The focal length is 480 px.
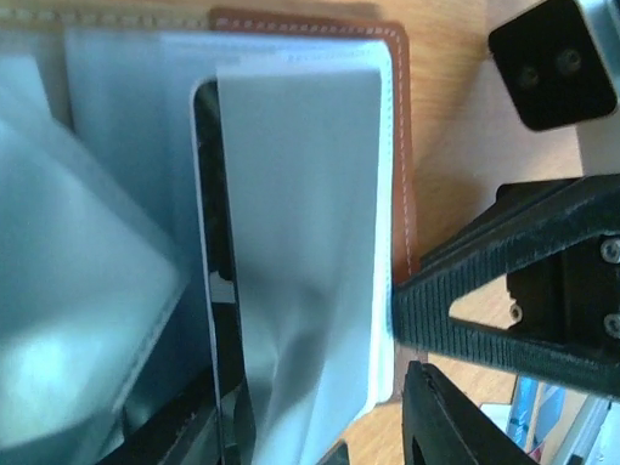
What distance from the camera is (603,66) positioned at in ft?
0.455

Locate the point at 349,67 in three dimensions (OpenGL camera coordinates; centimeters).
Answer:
(0.9, 3.5, -10.1)

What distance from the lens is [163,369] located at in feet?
0.288

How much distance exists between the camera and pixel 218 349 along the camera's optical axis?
7.7 centimetres

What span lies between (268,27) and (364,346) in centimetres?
7.7

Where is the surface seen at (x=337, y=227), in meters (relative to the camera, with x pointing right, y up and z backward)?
(0.006, 0.001, -0.102)

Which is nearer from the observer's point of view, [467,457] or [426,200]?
[467,457]

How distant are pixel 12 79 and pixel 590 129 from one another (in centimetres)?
17.3

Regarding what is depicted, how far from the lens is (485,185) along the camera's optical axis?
194mm

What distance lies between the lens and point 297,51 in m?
0.094

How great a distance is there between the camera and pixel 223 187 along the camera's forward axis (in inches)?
2.93

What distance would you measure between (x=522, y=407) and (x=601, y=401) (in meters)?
0.396

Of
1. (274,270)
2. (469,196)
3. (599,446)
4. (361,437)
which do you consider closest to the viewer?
(274,270)

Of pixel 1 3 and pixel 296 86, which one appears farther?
pixel 296 86

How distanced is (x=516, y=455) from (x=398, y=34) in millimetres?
106

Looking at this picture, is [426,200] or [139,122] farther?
[426,200]

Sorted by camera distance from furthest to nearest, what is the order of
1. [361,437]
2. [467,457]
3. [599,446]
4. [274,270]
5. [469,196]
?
[599,446], [469,196], [361,437], [274,270], [467,457]

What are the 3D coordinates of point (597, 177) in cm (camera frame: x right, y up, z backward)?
(8.4, 1.6, -13.7)

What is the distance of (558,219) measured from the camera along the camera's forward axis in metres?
0.126

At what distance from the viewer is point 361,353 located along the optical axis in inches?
4.63

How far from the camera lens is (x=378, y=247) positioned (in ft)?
0.389

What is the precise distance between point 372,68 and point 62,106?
0.067 m

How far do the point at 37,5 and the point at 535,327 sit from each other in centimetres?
16.0
